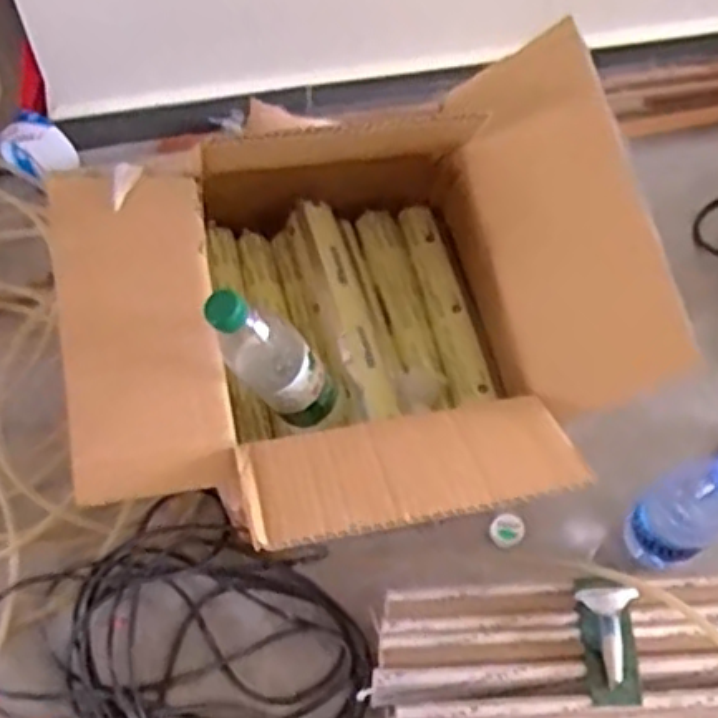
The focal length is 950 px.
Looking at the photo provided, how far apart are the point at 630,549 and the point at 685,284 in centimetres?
40.5

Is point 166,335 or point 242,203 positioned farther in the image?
point 242,203

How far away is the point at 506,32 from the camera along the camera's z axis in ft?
3.819

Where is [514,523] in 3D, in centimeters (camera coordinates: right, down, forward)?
(15.3, 16.5, 93.5)

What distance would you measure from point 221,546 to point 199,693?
5.60 inches

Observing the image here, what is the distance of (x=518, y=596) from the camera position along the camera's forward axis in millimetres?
834

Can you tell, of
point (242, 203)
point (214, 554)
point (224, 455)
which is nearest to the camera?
point (224, 455)

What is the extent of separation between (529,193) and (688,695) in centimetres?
46.2

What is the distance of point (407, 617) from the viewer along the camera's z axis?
82.3 cm

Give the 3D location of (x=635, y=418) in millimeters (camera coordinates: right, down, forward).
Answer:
(286, 65, 991)

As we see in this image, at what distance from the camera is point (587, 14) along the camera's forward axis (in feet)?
3.886

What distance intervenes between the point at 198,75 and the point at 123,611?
606 mm

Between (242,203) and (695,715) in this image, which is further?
(242,203)

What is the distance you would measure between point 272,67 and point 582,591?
0.679 metres

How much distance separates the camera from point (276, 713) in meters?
0.870

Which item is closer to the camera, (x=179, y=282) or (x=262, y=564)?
(x=179, y=282)

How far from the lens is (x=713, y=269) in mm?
1203

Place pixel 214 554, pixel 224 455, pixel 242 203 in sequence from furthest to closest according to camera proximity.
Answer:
pixel 242 203 → pixel 214 554 → pixel 224 455

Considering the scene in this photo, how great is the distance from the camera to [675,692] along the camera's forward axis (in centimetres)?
80.8

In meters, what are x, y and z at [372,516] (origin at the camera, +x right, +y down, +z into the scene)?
(0.008, 0.114, 0.666)

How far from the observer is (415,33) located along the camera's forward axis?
111.6 cm

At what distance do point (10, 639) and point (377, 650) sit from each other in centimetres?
37.8

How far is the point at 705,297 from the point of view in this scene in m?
1.206
